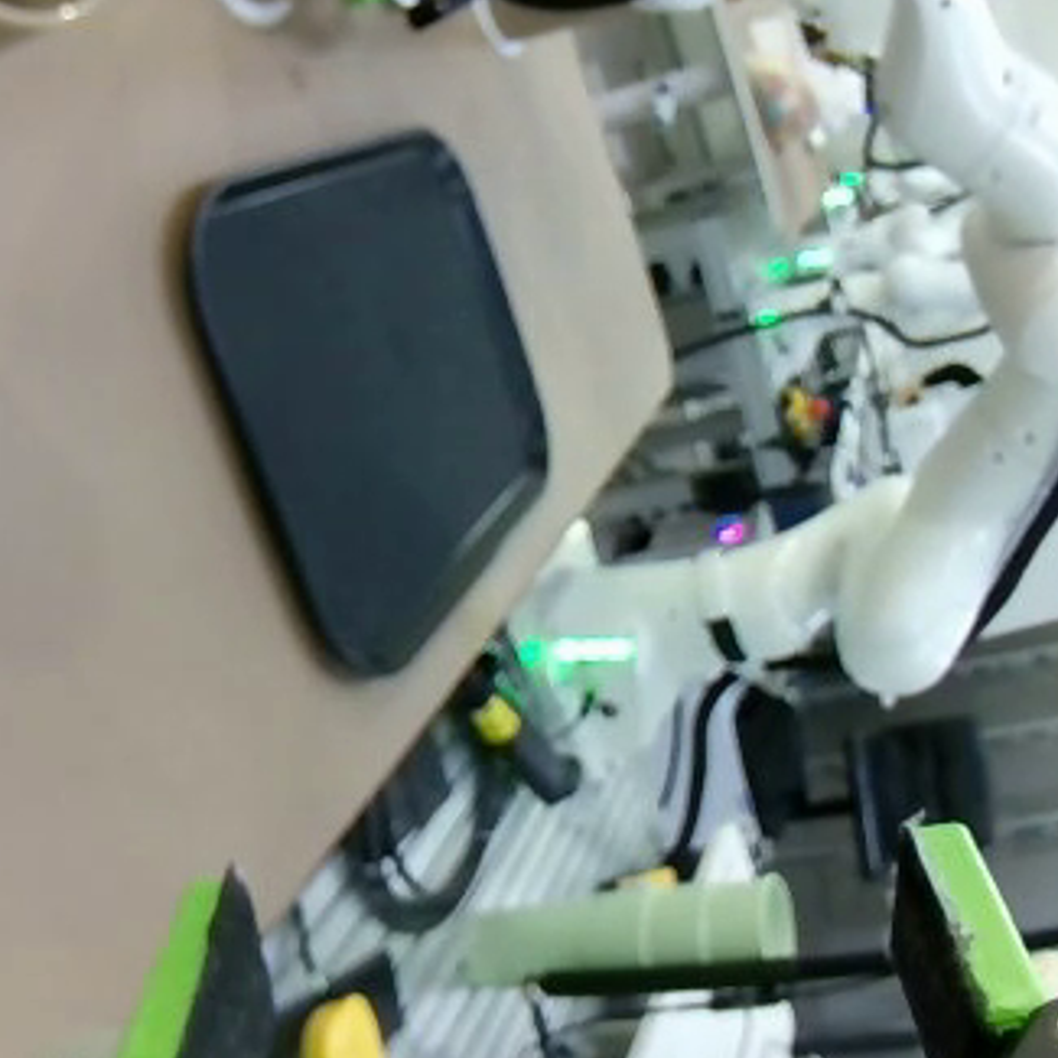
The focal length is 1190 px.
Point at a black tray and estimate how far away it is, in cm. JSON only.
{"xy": [346, 288], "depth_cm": 64.7}
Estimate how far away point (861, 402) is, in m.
2.615
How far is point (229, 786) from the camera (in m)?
0.482
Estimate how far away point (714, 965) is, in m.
0.799
